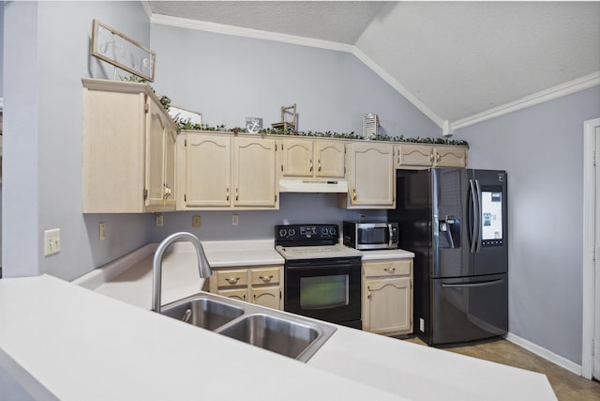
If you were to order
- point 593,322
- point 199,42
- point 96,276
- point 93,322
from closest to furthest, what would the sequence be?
point 93,322, point 96,276, point 593,322, point 199,42

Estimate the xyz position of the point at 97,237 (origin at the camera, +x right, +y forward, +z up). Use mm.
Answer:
(-1204, 1570, -217)

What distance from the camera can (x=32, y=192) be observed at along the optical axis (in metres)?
1.09

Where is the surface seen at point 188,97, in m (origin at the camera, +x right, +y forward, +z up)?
(-1.19, 2.84, 1.10)

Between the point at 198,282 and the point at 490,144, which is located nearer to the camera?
the point at 198,282

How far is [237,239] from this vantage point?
114 inches

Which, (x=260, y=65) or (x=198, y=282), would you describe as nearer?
(x=198, y=282)

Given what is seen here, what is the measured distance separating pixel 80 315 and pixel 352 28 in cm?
338

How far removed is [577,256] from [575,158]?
83cm

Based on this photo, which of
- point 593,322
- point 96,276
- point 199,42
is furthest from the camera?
point 199,42

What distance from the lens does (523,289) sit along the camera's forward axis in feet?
8.64

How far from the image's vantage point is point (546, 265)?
245cm

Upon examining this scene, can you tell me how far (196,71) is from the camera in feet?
9.37

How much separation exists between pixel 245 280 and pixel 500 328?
104 inches

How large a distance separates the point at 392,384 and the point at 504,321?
291cm

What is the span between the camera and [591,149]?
6.94 feet

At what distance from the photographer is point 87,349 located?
503 mm

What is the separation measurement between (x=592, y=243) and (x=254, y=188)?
287 cm

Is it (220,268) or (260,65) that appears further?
(260,65)

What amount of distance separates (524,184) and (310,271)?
2.30m

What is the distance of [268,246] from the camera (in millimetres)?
2953

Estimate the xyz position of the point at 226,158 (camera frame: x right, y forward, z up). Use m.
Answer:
(-0.71, 2.56, 0.41)

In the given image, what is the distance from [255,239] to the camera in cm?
294
